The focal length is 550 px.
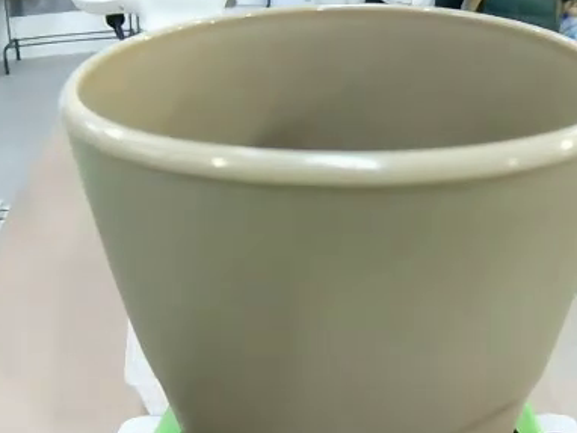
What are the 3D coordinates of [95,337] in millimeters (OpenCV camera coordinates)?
(-197, 122, 527)

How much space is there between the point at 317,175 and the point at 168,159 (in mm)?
16

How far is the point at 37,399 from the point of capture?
458 millimetres

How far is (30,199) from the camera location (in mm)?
728

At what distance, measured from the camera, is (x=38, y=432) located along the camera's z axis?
0.43 m

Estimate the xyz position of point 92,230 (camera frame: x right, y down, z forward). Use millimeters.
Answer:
(-252, 18, 676)

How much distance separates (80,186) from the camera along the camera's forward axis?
759 mm

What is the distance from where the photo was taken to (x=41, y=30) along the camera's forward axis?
11.766ft

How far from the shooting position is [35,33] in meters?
3.59

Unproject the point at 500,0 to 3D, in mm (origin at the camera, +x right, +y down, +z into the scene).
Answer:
(700, -727, 1640)

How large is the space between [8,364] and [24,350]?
23mm

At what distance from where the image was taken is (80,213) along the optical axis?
707 millimetres

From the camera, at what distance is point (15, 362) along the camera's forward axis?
0.49 metres

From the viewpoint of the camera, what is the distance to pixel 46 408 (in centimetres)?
45.1
